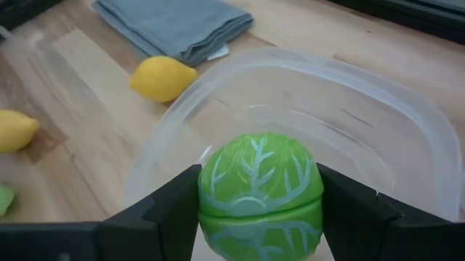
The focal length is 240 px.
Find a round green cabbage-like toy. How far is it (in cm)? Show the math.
Location: (260, 184)
Opposite edges: (200, 196), (320, 196)
Size in pixels = 320 - 200 = 120 px
Physical size ≈ 4.3 cm
Depth = focal length * physical size / size in pixels = 240 * 4.3 / 120 = 8.6 cm
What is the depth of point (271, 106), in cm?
21.5
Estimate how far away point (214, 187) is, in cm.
8.4
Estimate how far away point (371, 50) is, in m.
0.23
